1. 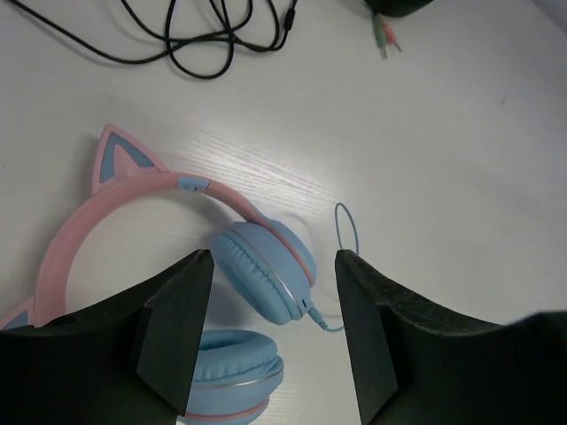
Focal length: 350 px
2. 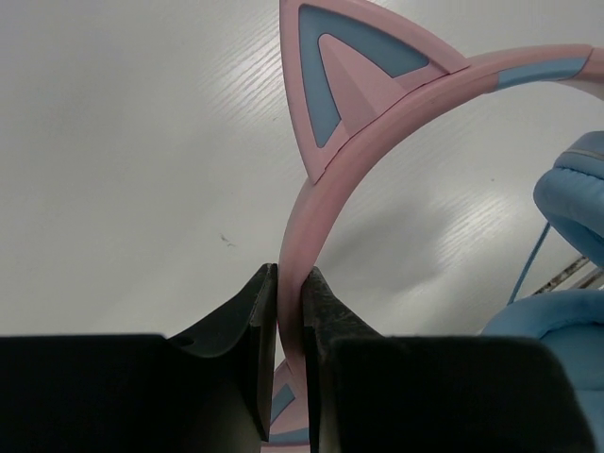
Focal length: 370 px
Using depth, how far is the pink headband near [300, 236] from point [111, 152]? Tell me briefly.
Straight line: 9 inches.
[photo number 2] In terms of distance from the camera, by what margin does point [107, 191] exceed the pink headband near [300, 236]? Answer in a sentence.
That's about 6 inches.
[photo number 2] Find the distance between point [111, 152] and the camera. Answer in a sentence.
It's about 11 inches away.
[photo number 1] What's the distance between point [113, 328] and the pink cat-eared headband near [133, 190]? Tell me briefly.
roughly 8 inches
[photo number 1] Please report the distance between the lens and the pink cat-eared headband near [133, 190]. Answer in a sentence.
It's about 10 inches away.
